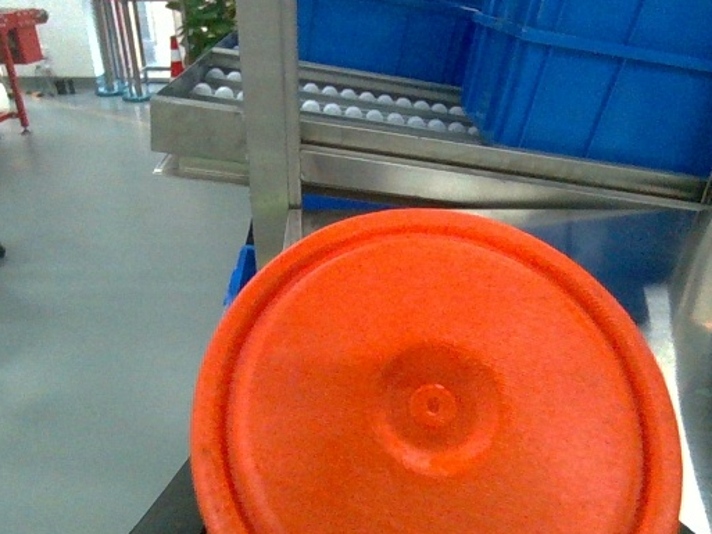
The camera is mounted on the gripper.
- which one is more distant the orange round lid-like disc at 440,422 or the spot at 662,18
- the spot at 662,18
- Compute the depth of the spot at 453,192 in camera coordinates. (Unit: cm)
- about 75.4 centimetres
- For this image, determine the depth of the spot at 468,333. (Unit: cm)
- about 6.3 centimetres
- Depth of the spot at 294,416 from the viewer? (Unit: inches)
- about 2.5 inches
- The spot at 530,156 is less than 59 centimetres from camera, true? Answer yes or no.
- no
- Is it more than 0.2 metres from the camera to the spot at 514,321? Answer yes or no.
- no
